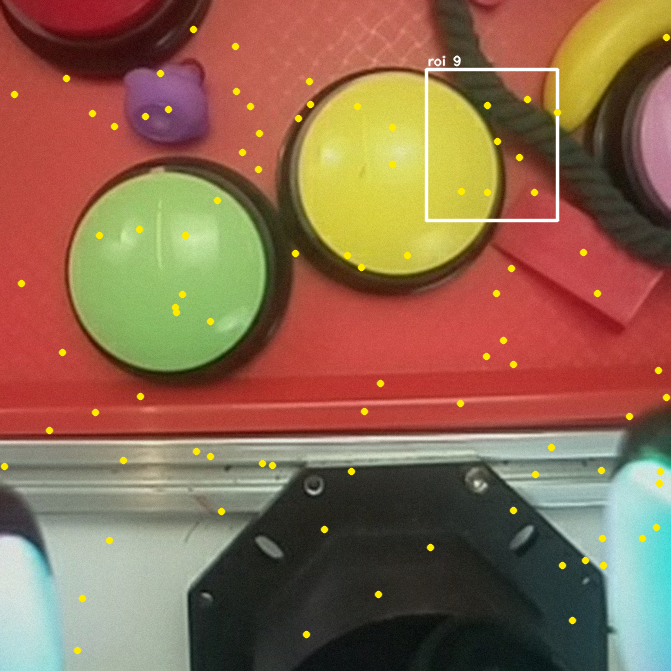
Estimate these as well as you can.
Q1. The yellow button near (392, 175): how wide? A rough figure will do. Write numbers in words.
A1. Eight centimetres.

